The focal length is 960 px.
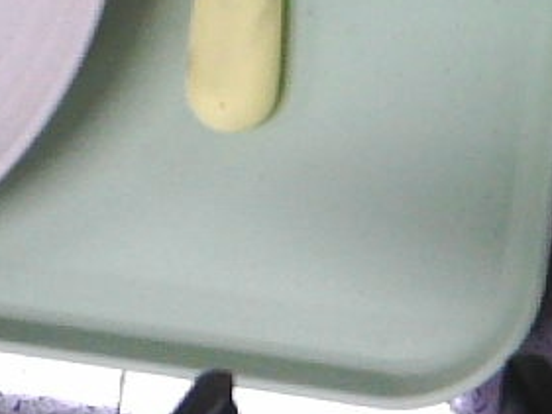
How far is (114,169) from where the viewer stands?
0.789 ft

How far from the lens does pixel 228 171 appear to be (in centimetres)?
23.5

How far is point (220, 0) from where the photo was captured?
227 millimetres

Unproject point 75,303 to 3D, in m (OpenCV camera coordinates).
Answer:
(-0.048, 0.023, 0.242)

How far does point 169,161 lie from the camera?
0.779 ft

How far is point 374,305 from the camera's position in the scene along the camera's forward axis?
22.9cm

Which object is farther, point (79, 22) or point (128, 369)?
point (128, 369)

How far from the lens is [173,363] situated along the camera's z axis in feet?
0.755

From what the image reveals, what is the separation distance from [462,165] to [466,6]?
37 mm

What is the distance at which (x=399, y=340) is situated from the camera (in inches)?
8.82

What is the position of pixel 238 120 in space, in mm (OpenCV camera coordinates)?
(-9, -20, 230)

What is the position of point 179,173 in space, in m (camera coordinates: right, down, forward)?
(-0.023, -0.008, 0.237)

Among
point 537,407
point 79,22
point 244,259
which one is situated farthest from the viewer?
point 244,259

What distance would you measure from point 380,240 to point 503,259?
30mm

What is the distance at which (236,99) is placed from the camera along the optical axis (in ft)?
0.751

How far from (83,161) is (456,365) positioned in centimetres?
10.3

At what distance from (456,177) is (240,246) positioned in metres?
0.054

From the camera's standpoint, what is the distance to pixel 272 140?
0.232 meters

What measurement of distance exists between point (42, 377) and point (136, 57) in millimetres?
83

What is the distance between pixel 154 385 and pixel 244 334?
2.9 cm

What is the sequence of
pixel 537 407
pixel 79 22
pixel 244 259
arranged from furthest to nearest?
pixel 244 259 → pixel 79 22 → pixel 537 407

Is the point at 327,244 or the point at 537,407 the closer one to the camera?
the point at 537,407

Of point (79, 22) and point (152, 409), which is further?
point (152, 409)
